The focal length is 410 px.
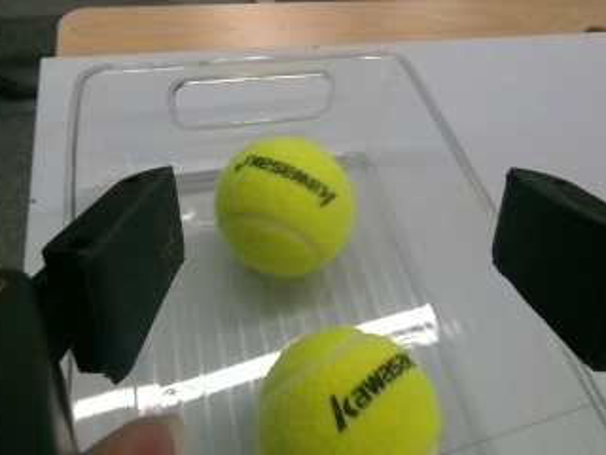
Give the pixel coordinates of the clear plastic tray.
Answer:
[440, 122]

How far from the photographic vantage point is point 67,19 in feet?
1.162

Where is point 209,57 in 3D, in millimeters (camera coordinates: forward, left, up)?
(317, 72, 130)

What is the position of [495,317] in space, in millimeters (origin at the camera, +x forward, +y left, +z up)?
(221, -105, -49)

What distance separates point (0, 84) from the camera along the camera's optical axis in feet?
3.588

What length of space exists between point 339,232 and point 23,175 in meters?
1.115

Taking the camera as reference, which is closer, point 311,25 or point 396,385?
point 396,385

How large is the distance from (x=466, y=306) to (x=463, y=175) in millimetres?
82

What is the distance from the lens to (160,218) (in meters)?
0.091

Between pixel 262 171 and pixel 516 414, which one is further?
pixel 516 414

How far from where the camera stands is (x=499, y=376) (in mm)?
204

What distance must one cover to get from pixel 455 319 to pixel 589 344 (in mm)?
146

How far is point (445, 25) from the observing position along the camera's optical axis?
0.423 meters

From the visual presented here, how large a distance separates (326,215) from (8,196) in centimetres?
109.3

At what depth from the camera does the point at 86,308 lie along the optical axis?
0.071 m

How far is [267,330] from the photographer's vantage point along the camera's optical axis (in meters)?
0.205

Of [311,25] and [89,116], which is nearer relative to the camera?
[89,116]

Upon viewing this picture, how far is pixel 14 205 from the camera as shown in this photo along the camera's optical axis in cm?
98.2
